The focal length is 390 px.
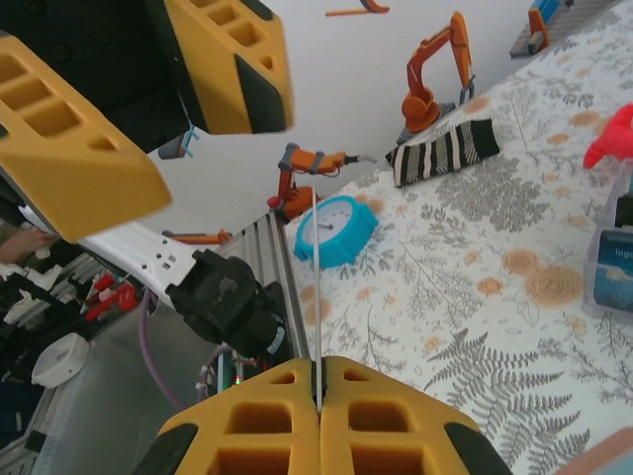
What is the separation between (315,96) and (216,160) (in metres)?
0.205

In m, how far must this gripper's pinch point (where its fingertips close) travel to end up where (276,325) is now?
0.410

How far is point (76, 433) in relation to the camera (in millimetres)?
618

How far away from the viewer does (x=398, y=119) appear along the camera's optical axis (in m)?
0.714

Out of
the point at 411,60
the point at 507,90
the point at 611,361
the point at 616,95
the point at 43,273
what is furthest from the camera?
the point at 43,273

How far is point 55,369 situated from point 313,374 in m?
0.852

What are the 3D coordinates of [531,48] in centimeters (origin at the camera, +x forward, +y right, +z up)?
(69.0, 38.3, 33.6)

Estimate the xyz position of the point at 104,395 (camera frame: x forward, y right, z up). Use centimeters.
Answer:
(65.2, -36.0, -26.8)

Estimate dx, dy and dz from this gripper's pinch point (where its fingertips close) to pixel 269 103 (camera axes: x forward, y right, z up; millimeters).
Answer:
(36, -17, 78)

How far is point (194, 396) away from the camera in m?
0.527

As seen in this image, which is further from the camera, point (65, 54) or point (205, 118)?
point (205, 118)

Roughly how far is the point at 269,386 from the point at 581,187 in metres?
0.443

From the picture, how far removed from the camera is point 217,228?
0.760m

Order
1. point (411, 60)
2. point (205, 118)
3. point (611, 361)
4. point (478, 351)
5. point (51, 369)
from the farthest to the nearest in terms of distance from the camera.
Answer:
point (51, 369) > point (411, 60) > point (478, 351) > point (611, 361) > point (205, 118)

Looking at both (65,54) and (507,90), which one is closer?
(65,54)

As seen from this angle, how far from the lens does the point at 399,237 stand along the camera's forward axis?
20.03 inches

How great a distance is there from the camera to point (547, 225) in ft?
1.304

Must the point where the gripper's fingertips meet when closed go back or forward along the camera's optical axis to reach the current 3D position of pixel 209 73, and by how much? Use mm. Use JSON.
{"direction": "forward", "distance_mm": 52}

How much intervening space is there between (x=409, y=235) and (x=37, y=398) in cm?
81.8

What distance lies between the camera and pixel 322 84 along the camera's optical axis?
0.654 meters

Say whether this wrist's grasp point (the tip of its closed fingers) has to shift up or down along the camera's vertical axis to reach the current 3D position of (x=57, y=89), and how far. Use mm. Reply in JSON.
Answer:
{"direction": "up", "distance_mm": 74}

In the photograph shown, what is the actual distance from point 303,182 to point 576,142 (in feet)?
1.450

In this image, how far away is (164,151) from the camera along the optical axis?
25.94 inches

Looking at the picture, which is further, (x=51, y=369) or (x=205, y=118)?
(x=51, y=369)

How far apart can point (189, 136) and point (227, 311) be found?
1.186 feet

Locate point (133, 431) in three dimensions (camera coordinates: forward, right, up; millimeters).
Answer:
(542, -259, -274)

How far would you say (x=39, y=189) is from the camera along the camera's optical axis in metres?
0.100
